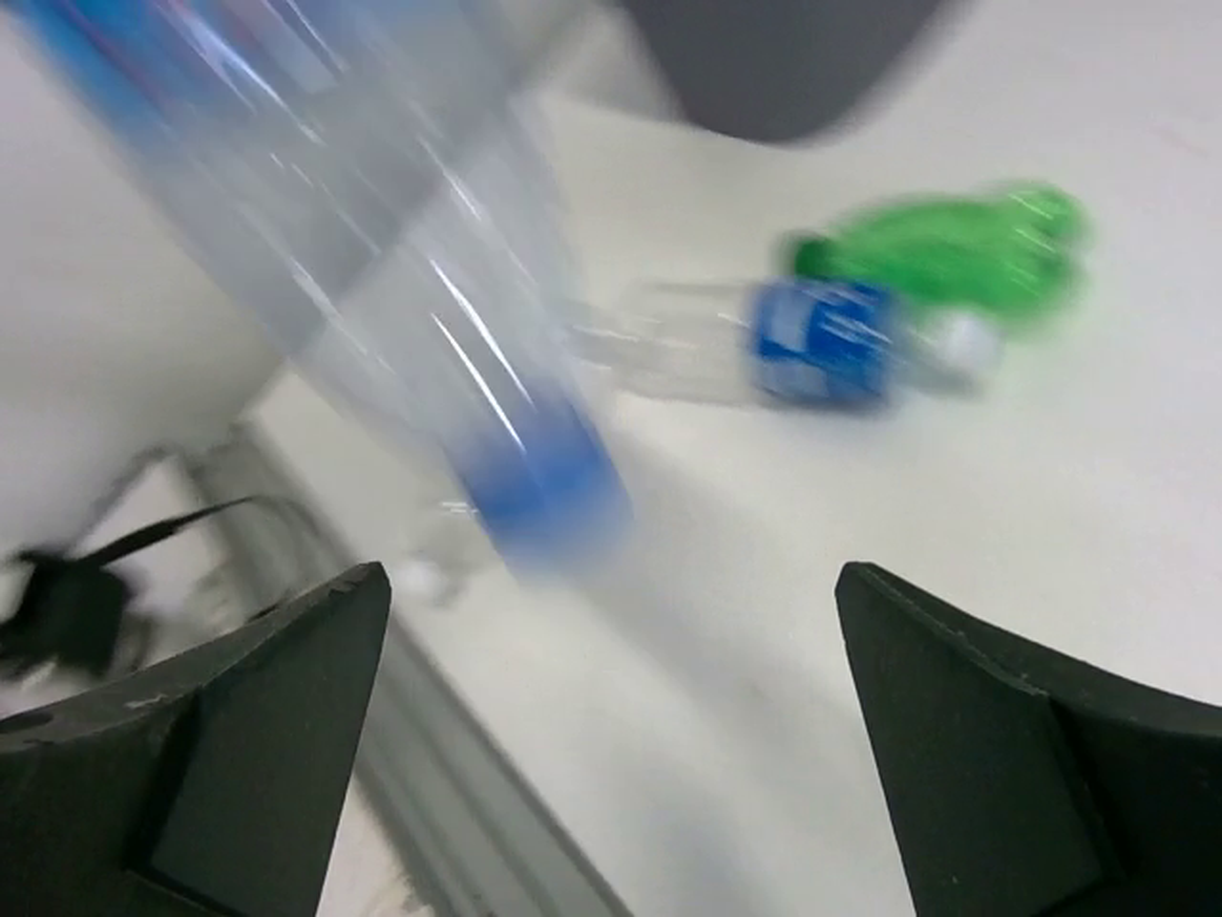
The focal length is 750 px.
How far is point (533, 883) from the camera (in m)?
0.37
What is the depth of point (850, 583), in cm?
14.2
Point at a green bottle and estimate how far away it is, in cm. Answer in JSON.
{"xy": [995, 253], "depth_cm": 37.5}
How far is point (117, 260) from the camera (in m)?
0.69
